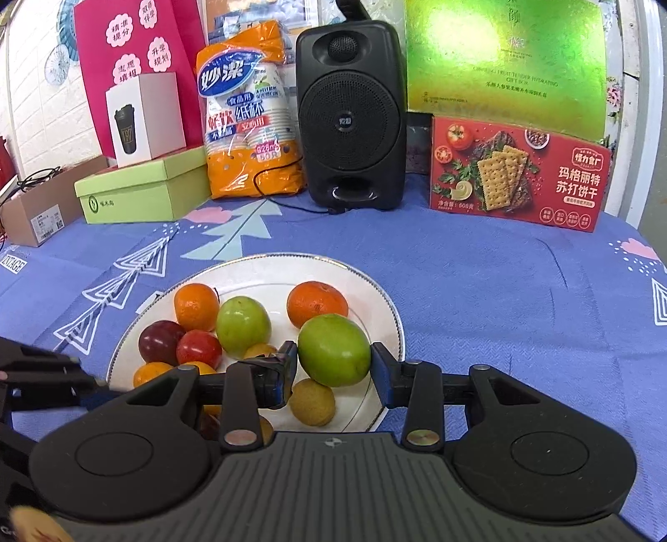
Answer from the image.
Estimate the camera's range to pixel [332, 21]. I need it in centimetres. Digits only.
33.8
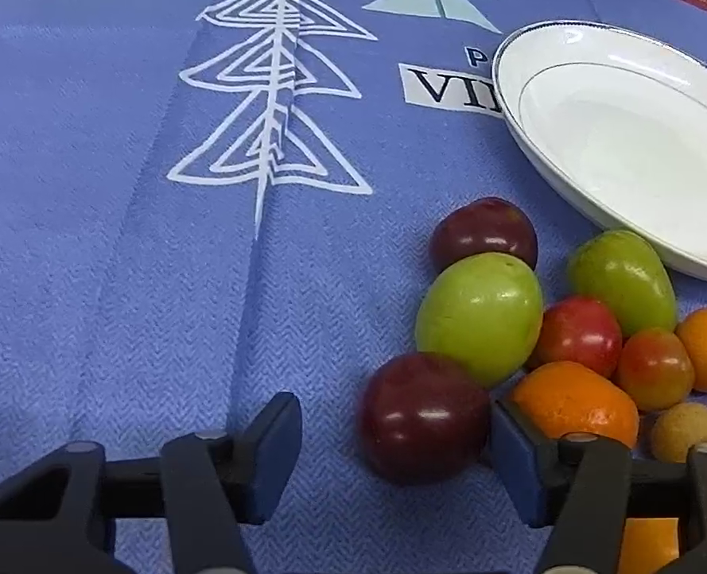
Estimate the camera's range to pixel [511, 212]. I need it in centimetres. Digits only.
19.7
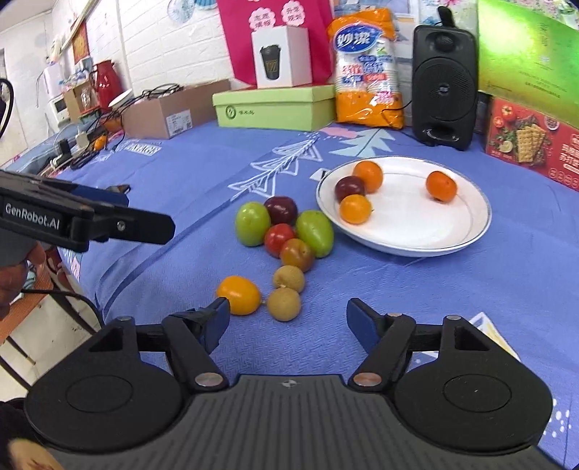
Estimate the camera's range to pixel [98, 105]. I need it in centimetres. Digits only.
99.9
